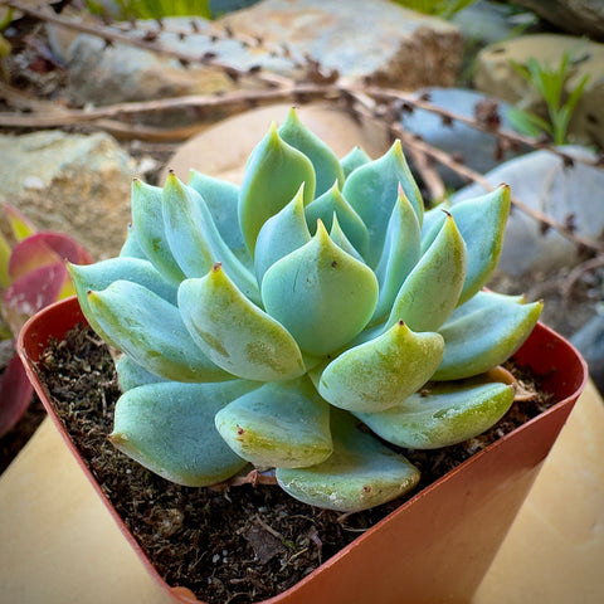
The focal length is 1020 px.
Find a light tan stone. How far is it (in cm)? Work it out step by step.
Pixel: (254, 126)
Opposite edges: (169, 161), (383, 126)
Span in the image = sqrt((383 - 169)**2 + (161 - 126)**2) = 217 px
True span ~ 7.9 cm
Depth = focal length * true span / span in the image = 1020 * 7.9 / 217 = 37.1 cm
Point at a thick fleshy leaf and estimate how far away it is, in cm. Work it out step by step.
Pixel: (442, 414)
Opposite edges: (371, 429), (512, 398)
Span in the image = sqrt((512 - 371)**2 + (429 - 398)**2) = 144 px
True span ~ 2.4 cm
Depth = focal length * true span / span in the image = 1020 * 2.4 / 144 = 17.0 cm
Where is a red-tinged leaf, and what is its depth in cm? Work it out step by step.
Pixel: (44, 253)
Opposite edges: (9, 261), (82, 247)
Span in the image = sqrt((82 - 9)**2 + (261 - 247)**2) = 74 px
True span ~ 1.7 cm
Depth = focal length * true span / span in the image = 1020 * 1.7 / 74 = 23.4 cm
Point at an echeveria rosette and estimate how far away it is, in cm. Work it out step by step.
Pixel: (305, 321)
Opposite edges: (97, 329), (539, 313)
Span in the image = sqrt((539 - 97)**2 + (329 - 313)**2) = 442 px
True span ~ 7.6 cm
Depth = focal length * true span / span in the image = 1020 * 7.6 / 442 = 17.5 cm
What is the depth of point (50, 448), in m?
0.242
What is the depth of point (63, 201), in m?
0.334
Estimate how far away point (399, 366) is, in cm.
16.1
